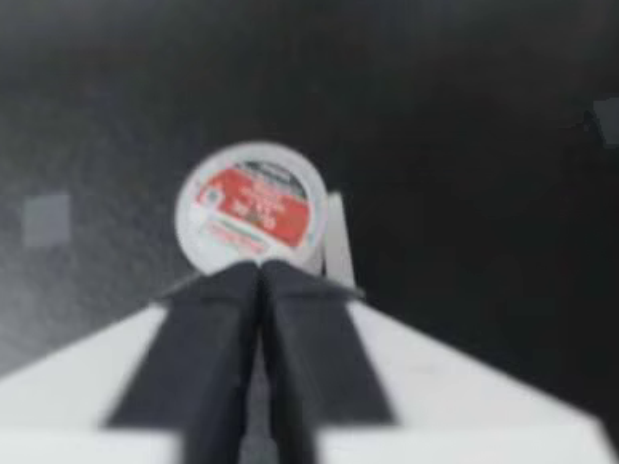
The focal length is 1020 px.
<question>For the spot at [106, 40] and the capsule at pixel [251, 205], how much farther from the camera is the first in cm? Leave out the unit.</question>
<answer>8.3</answer>
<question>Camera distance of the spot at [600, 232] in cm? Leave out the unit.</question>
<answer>35.6</answer>
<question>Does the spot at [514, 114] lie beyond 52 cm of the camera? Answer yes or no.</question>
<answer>no</answer>
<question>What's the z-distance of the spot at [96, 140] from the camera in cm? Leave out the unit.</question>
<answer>39.5</answer>
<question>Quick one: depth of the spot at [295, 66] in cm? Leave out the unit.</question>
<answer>39.9</answer>
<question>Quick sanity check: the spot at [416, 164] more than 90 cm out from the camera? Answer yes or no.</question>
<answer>no</answer>
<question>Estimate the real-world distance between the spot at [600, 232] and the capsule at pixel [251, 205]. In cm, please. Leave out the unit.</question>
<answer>12.1</answer>
